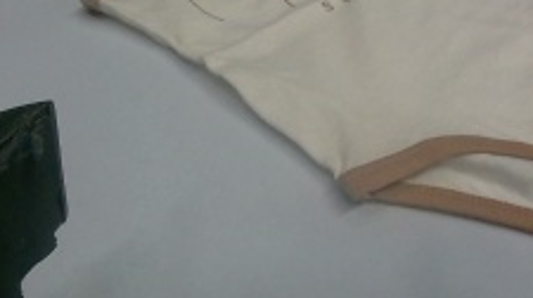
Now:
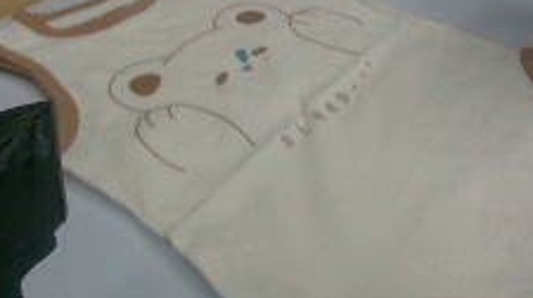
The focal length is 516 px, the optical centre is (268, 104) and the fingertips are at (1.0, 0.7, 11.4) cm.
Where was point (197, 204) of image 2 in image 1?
[234, 42]
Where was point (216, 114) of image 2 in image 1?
out of view
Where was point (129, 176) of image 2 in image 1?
[168, 17]
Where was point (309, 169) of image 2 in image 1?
[347, 26]
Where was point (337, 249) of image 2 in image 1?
[373, 84]
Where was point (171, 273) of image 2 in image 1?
[203, 89]
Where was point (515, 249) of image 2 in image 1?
out of view
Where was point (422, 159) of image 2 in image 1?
[466, 27]
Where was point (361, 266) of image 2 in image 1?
[396, 97]
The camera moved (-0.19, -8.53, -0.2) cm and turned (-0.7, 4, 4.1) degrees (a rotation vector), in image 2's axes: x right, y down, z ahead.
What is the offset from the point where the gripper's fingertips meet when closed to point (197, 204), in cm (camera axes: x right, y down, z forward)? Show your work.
In image 1: (234, 42)
Lens distortion: small
Without the rotation = (234, 42) rotated by (0.7, -4, -4.1) degrees = (193, 39)
Shift in y = 39 - 204 = -165 px
Pixels from centre = 39 - 104 = -65 px
Depth = (focal length * move down - pixels from centre * move ahead) / shift = (516 * (-8.53) - (-65) * (-0.2)) / (-165) = (-4401.48 - 13) / (-165) = -4414.48 / (-165) = 26.8 cm
Right of the camera = (x - centre x) * depth / focal length = (197 - 268) * 26.8 / 516 = -3.7 cm
Down from the camera = (y - centre y) * depth / focal length = (204 - 104) * 26.8 / 516 = 5.2 cm
From the fingertips = (right, down, depth) - fingertips = (-3.7, 5.2, 26.8) - (1.0, 0.7, 11.4) = (-4.7, 4.5, 15.4) cm
Would the fingertips close on that exact spot? no
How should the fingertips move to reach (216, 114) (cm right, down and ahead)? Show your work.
In image 1: out of view, so can't triangulate
Depth by eye ≈ 32.2 cm
Right of the camera = (x - centre x) * depth / focal length = (216 - 268) * 32.2 / 516 = -3.2 cm
Down from the camera = (y - centre y) * depth / focal length = (114 - 104) * 32.2 / 516 = 0.6 cm
From the fingertips = (right, down, depth) - fingertips = (-3.2, 0.6, 32.2) - (1.0, 0.7, 11.4) = (-4.2, -0.1, 20.8) cm
Would the fingertips close on that exact spot? no
